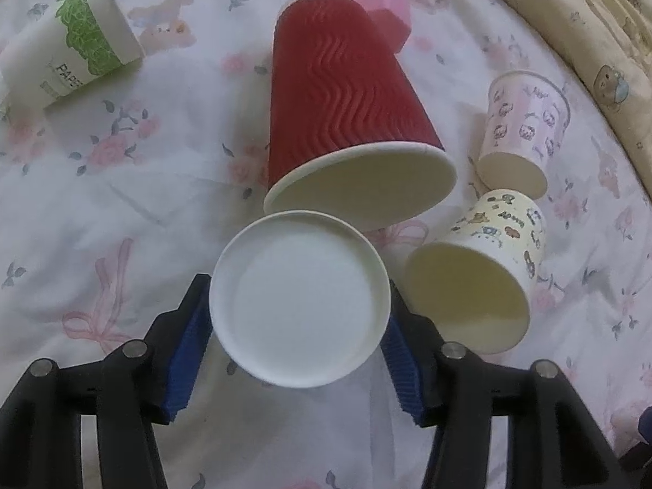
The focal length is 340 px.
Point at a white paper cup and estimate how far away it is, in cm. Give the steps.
Pixel: (301, 288)
Opposite edges: (209, 299), (390, 299)
Size in pixels = 390 − 209 = 181 px
Actual size ≈ 5.4 cm
Depth = focal length × actual size / size in pixels = 340 × 5.4 / 181 = 10.1 cm
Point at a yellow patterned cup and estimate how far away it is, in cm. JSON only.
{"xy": [471, 281], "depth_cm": 13.3}
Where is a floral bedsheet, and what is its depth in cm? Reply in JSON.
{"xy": [49, 234], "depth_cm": 15.1}
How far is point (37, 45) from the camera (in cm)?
13.3
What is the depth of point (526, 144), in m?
0.167
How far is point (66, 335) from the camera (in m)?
0.135
